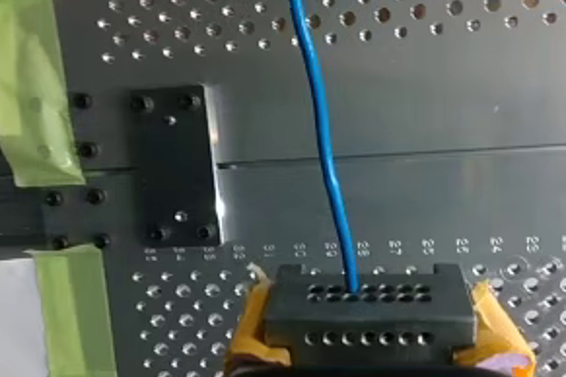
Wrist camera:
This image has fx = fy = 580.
(1) Need to know how long the black bolted bracket seen at (168,117) is before moving on. Reply in plain English.
Solution: The longest measurement of the black bolted bracket seen at (168,117) is around 9.7 centimetres.
